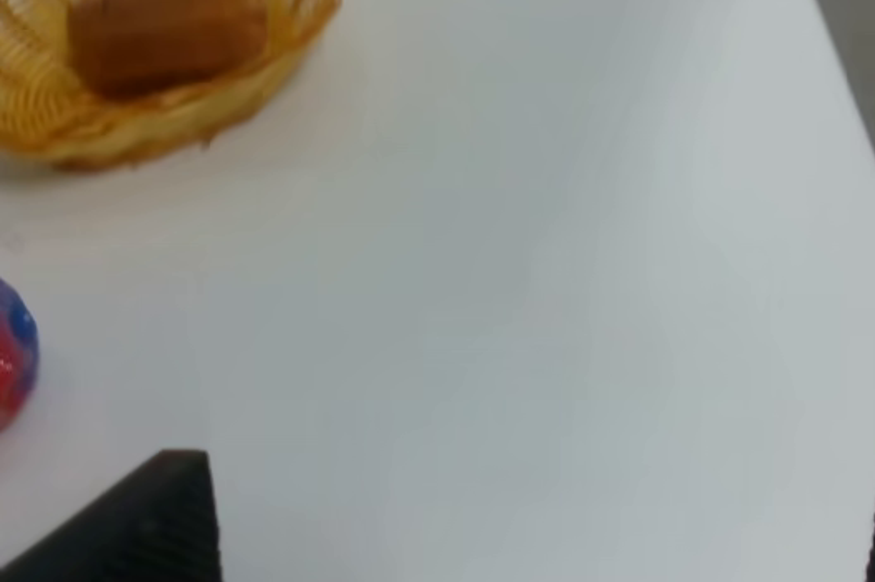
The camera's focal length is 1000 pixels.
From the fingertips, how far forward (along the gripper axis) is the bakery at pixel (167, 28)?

Around 310 mm forward.

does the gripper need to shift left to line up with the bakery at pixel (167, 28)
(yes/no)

yes

